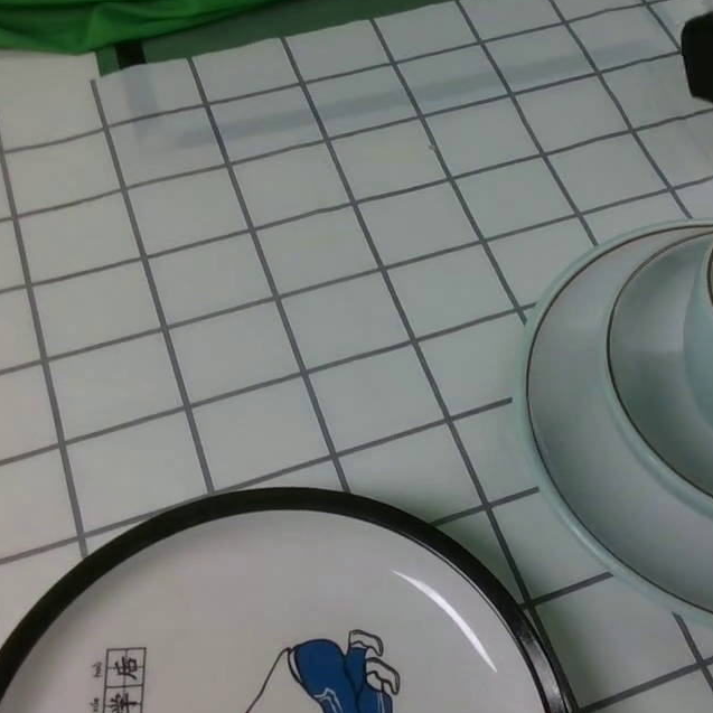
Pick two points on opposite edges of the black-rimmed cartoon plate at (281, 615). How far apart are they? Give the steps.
Actual size ≈ 15.9 cm
Edge pixels: (28, 612), (521, 612)
Size in the image = 521 - 28 = 493 px
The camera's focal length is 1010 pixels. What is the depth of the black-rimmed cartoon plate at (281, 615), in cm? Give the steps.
Distance from the camera = focal length × actual size / size in the image = 1010 × 15.9 / 493 = 32.6 cm
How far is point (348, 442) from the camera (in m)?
0.392
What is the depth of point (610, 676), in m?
0.348
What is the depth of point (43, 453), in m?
0.382
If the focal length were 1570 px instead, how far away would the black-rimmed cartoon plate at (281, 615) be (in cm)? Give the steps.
Distance from the camera = focal length × actual size / size in the image = 1570 × 15.9 / 493 = 50.6 cm
